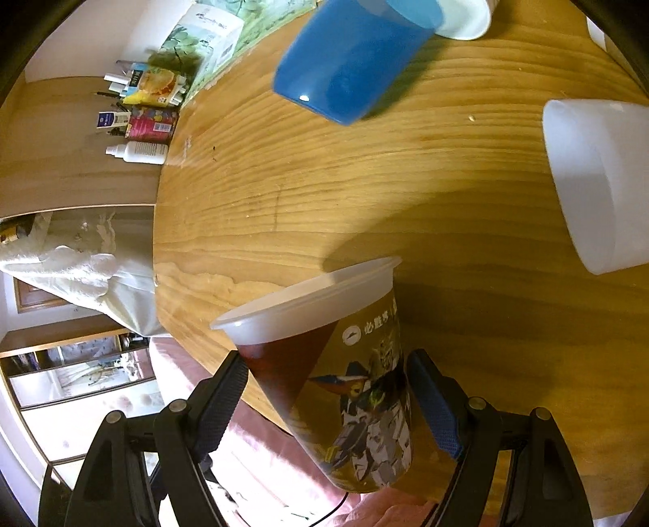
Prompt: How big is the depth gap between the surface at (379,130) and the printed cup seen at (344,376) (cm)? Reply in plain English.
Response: It's 4.6 centimetres deeper.

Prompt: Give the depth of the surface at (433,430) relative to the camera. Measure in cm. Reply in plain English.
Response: Looks like 7.8 centimetres.

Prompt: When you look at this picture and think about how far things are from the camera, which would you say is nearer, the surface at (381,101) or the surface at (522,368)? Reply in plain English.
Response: The surface at (522,368) is nearer.

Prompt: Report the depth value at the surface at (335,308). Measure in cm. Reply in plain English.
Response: It's about 7.8 centimetres away.

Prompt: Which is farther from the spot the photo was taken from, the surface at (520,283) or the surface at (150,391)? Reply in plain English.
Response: My answer is the surface at (150,391).

